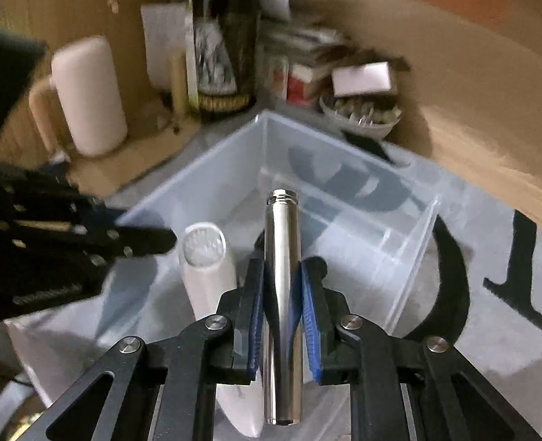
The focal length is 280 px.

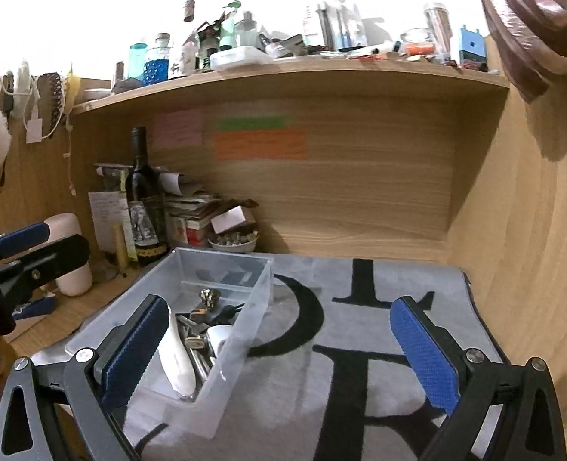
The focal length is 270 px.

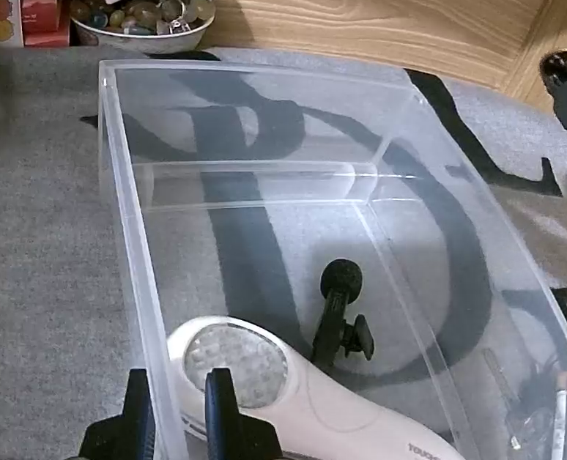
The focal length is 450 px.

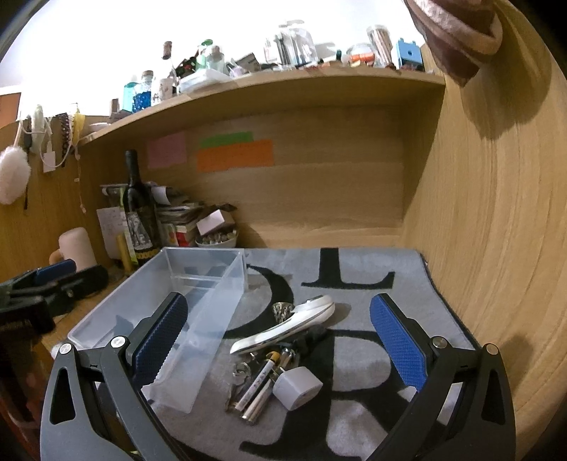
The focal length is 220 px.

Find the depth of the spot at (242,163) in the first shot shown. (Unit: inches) 9
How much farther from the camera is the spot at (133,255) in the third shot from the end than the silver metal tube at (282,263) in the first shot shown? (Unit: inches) 15
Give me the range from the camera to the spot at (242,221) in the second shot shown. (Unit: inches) 21
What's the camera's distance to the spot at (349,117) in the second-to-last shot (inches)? 9
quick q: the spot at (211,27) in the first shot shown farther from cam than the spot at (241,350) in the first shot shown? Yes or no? yes
